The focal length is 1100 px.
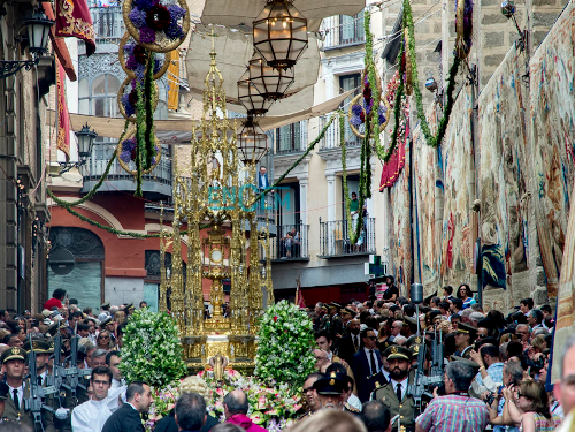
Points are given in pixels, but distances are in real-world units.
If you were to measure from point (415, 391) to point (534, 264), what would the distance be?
20.5 ft

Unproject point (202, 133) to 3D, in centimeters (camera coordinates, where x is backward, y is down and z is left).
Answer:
(-1592, -120, 122)

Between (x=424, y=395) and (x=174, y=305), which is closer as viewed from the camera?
(x=424, y=395)

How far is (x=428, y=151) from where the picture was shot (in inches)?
1015

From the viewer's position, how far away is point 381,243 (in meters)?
39.4

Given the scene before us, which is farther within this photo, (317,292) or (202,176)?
(317,292)

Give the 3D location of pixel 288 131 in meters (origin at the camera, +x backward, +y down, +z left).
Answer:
(-41.59, -3.16, -0.02)

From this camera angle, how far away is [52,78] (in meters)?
31.1

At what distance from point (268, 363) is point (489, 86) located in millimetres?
6887

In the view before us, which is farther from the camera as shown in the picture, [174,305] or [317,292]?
[317,292]

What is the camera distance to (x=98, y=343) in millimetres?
15399

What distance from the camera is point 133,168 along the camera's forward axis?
35.2 metres

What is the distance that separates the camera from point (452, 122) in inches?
879

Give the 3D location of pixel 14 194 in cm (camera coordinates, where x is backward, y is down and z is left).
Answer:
(-2458, -49, 613)

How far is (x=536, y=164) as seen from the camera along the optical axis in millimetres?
15216

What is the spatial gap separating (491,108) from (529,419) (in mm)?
11250

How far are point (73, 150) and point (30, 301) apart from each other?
10159 mm

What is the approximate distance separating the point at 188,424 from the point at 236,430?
1634 mm

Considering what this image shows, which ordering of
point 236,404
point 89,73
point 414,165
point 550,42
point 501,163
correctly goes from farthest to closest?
point 89,73, point 414,165, point 501,163, point 550,42, point 236,404

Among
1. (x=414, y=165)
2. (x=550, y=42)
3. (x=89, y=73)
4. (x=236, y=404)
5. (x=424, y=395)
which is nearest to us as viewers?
(x=236, y=404)

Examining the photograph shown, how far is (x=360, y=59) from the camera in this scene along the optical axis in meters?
39.6

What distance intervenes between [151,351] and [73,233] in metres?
22.6

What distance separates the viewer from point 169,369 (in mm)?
14001
